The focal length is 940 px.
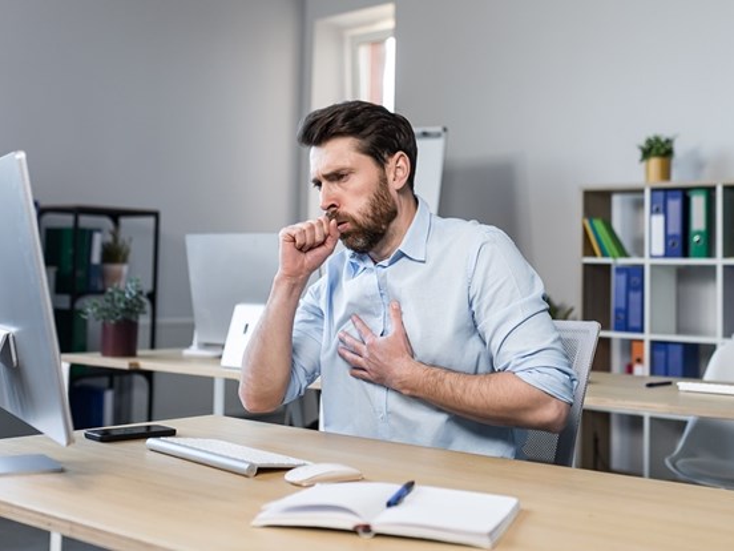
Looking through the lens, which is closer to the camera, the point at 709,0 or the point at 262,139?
the point at 709,0

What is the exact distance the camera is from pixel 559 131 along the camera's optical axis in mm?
5047

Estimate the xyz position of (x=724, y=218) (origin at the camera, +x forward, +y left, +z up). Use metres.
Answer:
(4.22, -1.60, 0.25)

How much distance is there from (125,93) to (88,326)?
1.28 m

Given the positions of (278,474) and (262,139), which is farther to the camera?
(262,139)

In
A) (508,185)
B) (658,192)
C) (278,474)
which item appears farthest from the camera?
(508,185)

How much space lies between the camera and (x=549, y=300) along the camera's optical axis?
188 inches

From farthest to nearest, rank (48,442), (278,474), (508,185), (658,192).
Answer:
(508,185) → (658,192) → (48,442) → (278,474)

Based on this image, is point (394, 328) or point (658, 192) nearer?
point (394, 328)

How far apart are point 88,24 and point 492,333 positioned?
155 inches

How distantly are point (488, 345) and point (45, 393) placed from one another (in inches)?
32.5

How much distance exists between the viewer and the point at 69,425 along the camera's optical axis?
1.24 metres

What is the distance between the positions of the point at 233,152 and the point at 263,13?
3.07 ft

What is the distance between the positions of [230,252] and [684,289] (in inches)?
94.0

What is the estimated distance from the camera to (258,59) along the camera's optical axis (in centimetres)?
590

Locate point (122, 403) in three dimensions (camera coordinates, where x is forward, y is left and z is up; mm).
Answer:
(4930, 1270, -668)

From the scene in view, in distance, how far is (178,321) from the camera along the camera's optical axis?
17.8 feet

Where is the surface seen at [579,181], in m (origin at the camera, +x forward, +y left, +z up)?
(4.95, -1.12, 0.49)

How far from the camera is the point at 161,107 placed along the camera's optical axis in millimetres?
5339

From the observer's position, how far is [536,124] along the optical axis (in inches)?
202

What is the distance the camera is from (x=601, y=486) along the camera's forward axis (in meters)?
1.35

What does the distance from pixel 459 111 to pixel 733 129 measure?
1582 mm

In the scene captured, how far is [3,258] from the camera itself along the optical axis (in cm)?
132
